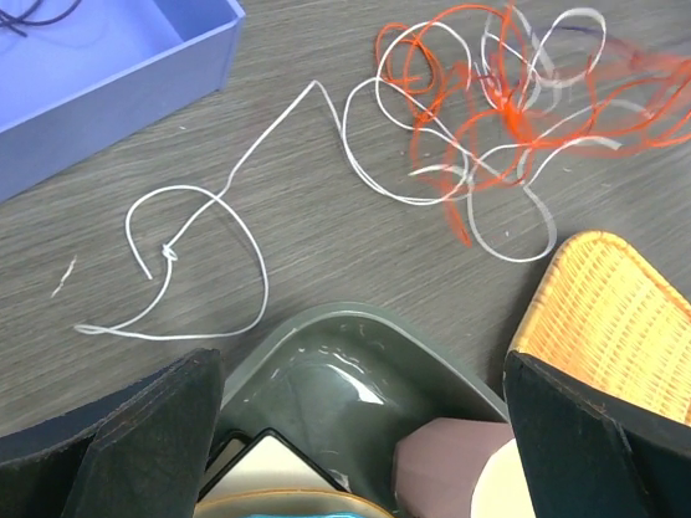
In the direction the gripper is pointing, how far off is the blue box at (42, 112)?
4.5in
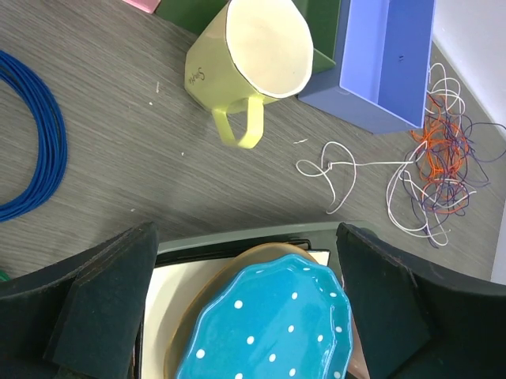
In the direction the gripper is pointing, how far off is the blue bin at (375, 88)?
13.5in
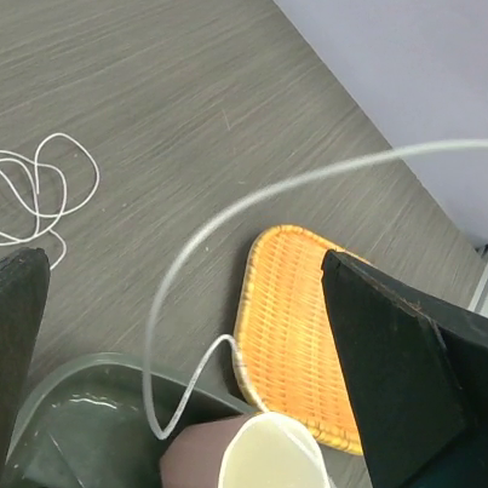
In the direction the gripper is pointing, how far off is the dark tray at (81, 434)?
0.3in
